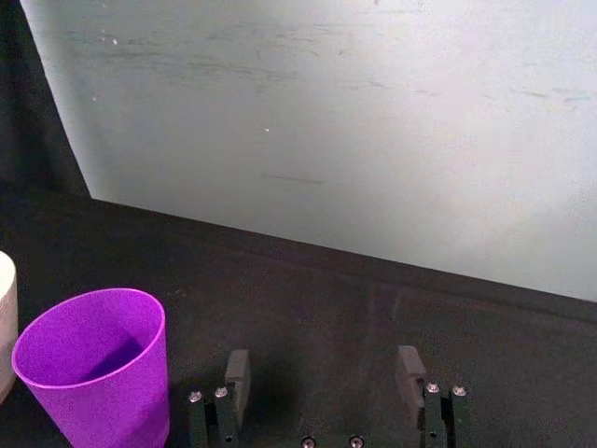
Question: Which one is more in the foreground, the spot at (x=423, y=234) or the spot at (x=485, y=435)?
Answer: spot at (x=485, y=435)

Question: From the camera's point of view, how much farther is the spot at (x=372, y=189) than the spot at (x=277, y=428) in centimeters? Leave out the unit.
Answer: 44.2

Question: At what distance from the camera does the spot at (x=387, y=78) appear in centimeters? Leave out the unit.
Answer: 57.9

